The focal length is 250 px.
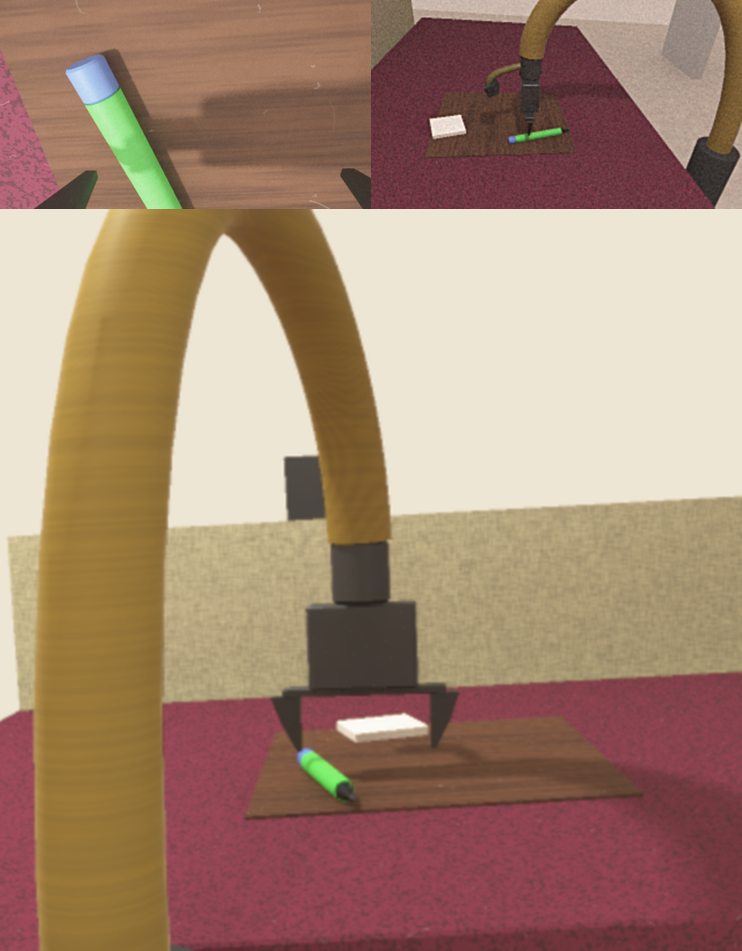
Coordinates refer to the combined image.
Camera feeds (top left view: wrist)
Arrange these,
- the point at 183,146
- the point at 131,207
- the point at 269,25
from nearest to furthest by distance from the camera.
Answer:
the point at 269,25
the point at 183,146
the point at 131,207

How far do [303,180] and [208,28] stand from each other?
92 millimetres

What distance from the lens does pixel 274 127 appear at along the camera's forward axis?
4.57 inches

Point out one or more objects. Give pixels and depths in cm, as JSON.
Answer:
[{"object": "marker", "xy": [122, 131], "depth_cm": 10.2}]

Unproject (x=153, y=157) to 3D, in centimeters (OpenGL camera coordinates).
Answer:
(-1.4, -2.4, -11.6)

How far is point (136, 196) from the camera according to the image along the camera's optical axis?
0.14 m

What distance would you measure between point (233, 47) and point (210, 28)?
0.039 ft

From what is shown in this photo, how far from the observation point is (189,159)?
12.6 cm

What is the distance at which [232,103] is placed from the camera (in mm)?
111

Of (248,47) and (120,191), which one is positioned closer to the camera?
(248,47)

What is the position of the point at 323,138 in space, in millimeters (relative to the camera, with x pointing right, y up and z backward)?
(65, -16, -118)

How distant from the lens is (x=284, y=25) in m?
0.10

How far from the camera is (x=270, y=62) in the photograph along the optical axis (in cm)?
10.2

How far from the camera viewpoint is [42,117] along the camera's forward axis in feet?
0.38

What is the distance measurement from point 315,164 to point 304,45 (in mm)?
63

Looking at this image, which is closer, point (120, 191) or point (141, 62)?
point (141, 62)

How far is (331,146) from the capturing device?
120 millimetres
